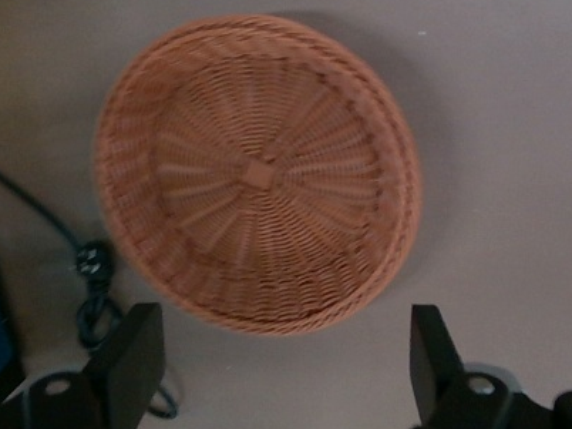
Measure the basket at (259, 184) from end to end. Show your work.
Real size ≈ 28.9 cm
Opposite edges: (140, 54), (377, 292)
Size in pixels = √((377 - 140)² + (292 - 54)²) = 336 px
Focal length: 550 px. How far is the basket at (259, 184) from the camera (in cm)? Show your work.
Depth = focal length · real size / size in pixels = 550 · 28.9 / 336 = 47.3 cm
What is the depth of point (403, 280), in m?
0.539
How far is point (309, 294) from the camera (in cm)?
52.3
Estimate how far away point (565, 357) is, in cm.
53.6
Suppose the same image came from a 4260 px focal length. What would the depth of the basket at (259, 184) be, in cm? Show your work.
Depth = focal length · real size / size in pixels = 4260 · 28.9 / 336 = 366.4 cm
